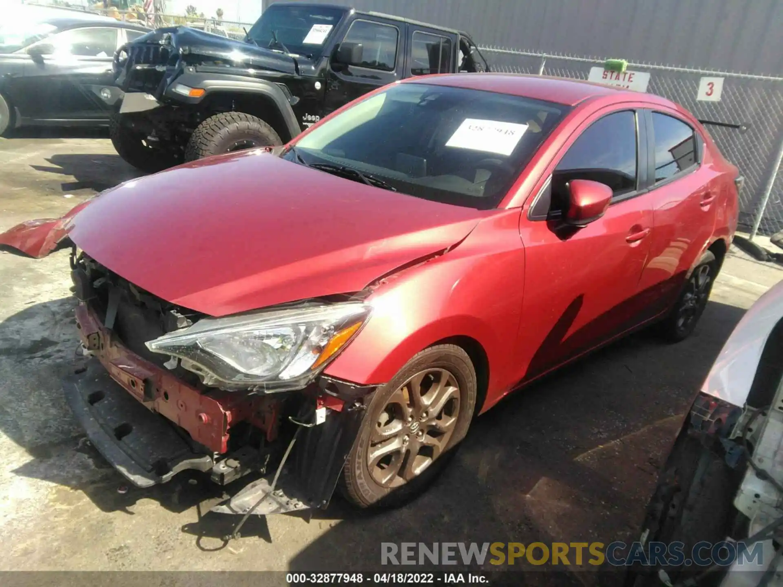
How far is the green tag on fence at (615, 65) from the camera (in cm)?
818.0
